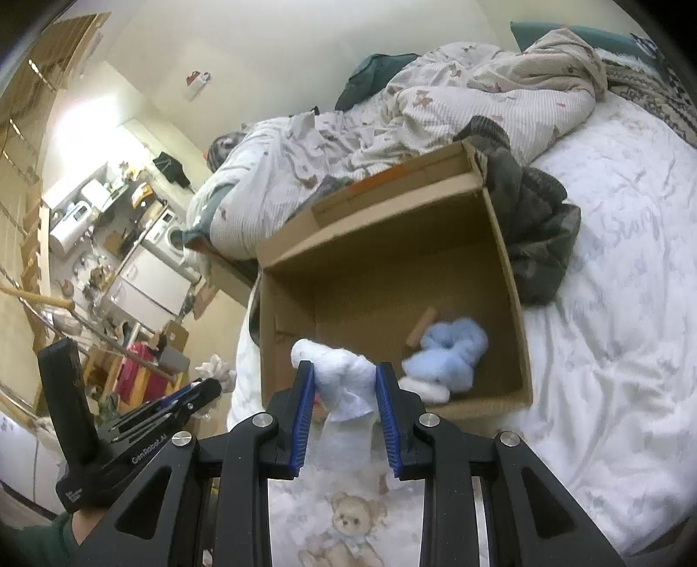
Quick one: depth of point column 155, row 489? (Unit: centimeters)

4.4 centimeters.

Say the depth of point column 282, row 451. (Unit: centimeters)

6.7 centimeters.

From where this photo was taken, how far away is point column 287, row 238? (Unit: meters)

0.401 meters.

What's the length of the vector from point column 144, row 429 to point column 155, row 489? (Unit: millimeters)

123 millimeters.

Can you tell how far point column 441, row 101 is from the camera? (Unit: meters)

0.376 meters.

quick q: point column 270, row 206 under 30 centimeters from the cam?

No.

